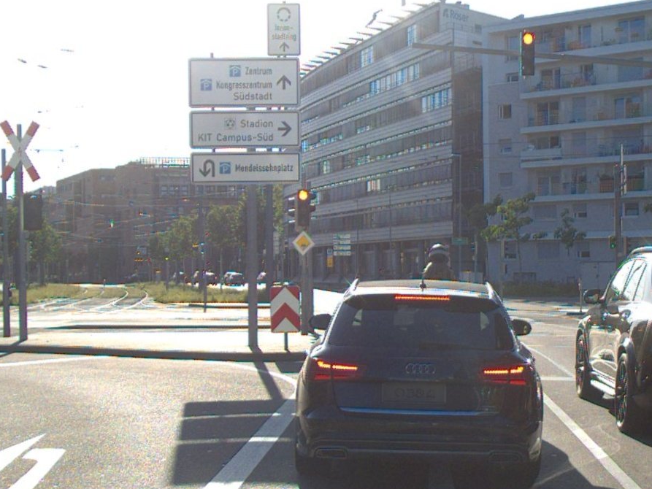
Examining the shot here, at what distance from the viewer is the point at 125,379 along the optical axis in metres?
17.1

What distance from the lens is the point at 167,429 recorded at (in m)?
11.7

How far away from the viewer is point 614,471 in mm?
9011

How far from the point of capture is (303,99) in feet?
71.4

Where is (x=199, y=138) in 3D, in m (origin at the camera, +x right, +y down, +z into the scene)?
(-2.26, -1.82, 21.68)

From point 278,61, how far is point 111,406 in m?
9.22

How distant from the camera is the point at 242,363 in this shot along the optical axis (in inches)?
744

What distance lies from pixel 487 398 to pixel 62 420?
6.36 metres

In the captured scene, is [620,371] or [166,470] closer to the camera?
[166,470]

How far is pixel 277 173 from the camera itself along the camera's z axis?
2152 cm

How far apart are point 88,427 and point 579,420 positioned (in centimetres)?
503

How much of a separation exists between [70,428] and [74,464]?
96.8 inches

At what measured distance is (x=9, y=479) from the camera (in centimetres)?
941

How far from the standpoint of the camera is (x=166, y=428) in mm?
11826

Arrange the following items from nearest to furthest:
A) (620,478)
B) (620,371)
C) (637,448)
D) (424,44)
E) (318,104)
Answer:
(620,478), (637,448), (620,371), (318,104), (424,44)

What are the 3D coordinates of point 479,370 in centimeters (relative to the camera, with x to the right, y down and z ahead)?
(104, 82, 797)

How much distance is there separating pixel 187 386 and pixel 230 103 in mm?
7184

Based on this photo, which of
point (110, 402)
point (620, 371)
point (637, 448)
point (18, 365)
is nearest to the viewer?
point (637, 448)

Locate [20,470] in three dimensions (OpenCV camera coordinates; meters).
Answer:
(-2.45, 1.74, 9.76)

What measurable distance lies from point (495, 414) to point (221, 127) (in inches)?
565

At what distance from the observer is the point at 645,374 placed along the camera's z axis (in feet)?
35.2

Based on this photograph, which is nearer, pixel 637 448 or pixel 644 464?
pixel 644 464

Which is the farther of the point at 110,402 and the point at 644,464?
the point at 110,402
